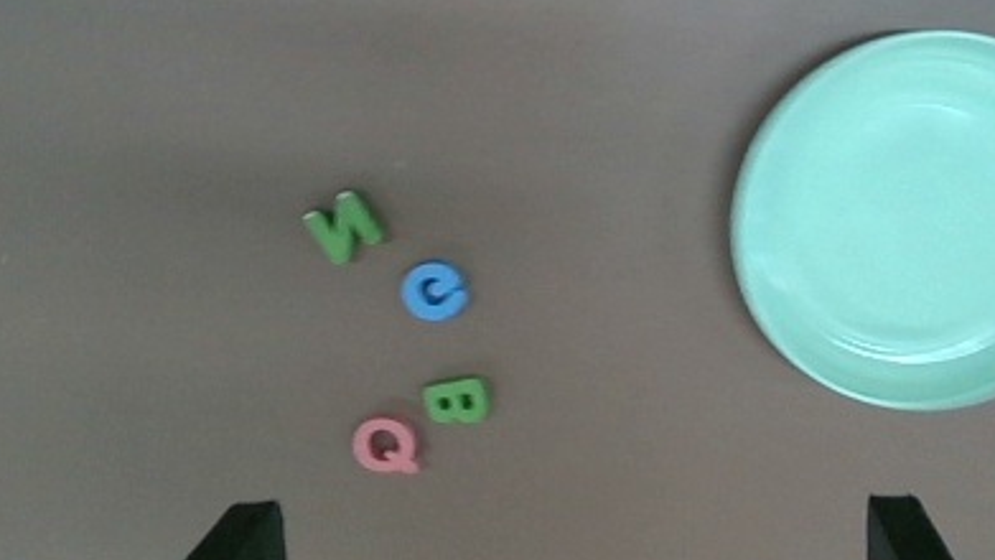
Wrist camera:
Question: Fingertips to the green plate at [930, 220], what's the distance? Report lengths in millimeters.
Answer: Approx. 394 mm.

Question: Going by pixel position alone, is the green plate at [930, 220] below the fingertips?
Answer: No.

